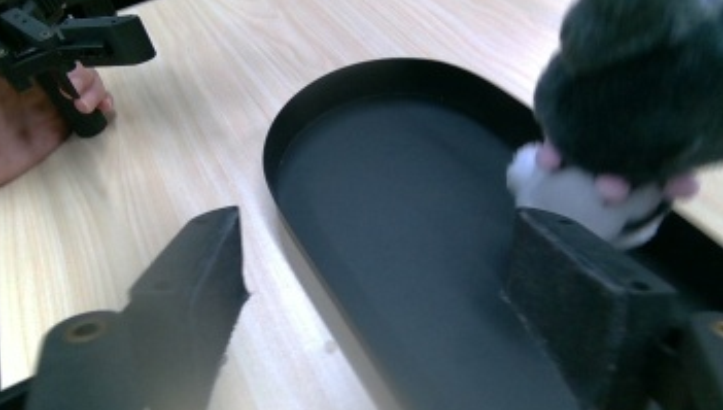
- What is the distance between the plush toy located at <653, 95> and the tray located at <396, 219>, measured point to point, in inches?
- 5.3 in.
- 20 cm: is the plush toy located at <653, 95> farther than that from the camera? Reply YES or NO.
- NO.
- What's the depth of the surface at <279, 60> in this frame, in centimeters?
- 35.3 cm.
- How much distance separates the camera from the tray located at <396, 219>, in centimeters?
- 25.3 cm.
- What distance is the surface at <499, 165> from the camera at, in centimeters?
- 27.2 cm.
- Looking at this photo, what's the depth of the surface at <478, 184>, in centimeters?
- 26.5 cm.
